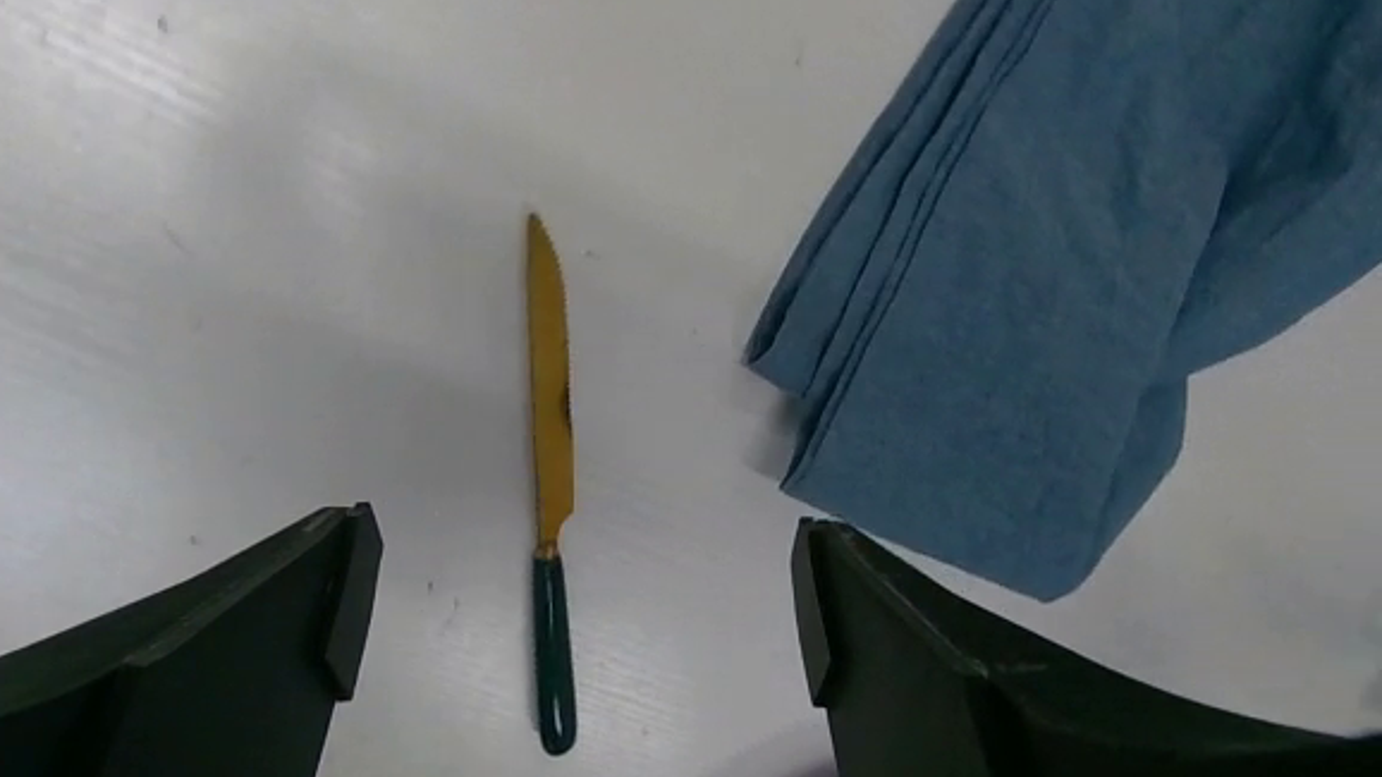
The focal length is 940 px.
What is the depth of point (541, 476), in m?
0.320
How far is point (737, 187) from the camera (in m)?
0.318
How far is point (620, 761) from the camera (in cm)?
37.0
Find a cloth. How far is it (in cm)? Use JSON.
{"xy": [1120, 175], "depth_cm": 33.4}
